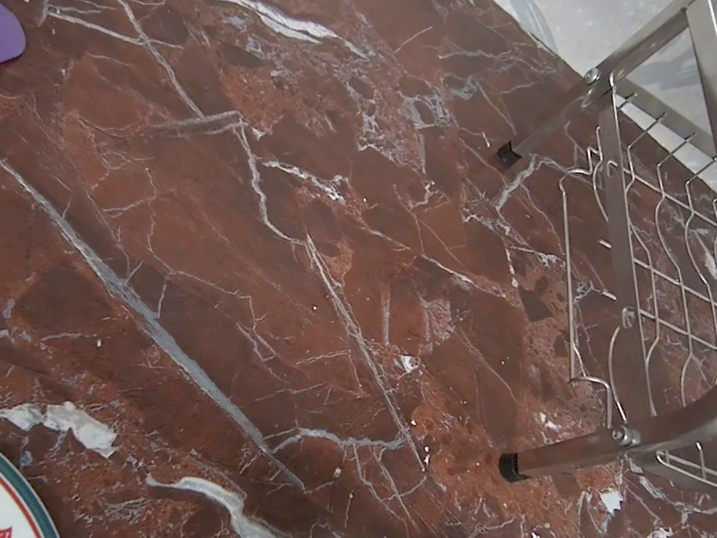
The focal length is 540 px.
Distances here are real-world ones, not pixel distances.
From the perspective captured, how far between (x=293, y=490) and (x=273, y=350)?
0.067 m

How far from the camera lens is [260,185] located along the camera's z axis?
31.5cm

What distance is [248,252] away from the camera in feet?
0.963

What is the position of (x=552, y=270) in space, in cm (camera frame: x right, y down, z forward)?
(14.2, 0.4, 43.6)

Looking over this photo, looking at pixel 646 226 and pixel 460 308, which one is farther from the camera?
pixel 646 226

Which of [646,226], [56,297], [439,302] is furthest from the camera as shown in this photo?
[646,226]

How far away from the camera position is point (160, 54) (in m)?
0.312

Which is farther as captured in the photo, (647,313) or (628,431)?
(647,313)

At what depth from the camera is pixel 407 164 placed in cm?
39.1

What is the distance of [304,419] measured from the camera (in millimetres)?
274

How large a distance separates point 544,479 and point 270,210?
0.757ft

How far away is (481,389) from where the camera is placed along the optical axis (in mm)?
349

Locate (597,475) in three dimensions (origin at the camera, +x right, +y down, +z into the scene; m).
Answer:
(0.157, 0.131, 0.377)

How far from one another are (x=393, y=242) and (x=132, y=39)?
0.190m

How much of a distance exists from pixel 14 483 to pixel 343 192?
0.773 ft

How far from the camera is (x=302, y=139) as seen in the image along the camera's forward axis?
0.346 m

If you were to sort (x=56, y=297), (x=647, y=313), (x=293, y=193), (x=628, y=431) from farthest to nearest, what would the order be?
(x=647, y=313) > (x=293, y=193) > (x=628, y=431) > (x=56, y=297)

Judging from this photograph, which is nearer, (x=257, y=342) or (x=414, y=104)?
(x=257, y=342)

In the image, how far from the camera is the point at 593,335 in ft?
1.415

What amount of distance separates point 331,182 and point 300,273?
6.7 cm

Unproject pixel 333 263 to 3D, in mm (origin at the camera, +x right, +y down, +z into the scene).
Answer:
(-17, -2, 323)

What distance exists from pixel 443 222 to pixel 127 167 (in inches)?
8.35

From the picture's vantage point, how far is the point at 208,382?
25.3 centimetres
